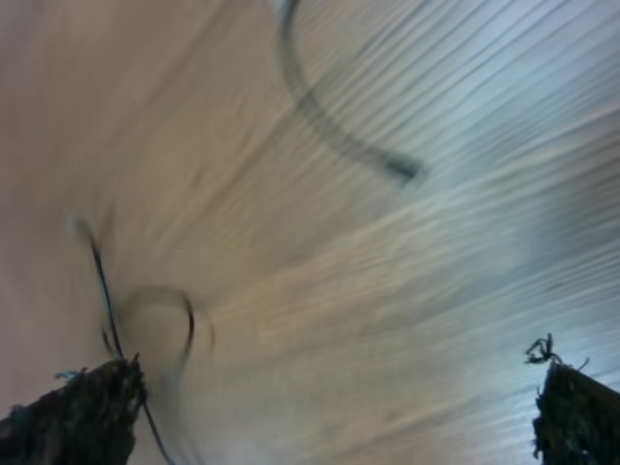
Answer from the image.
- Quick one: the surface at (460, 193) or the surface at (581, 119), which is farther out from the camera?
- The surface at (460, 193) is deeper.
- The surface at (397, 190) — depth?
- Maybe 31.4 cm.
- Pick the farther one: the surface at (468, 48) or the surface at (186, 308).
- Looks like the surface at (186, 308).
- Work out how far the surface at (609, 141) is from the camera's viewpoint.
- 23.5 cm or so.
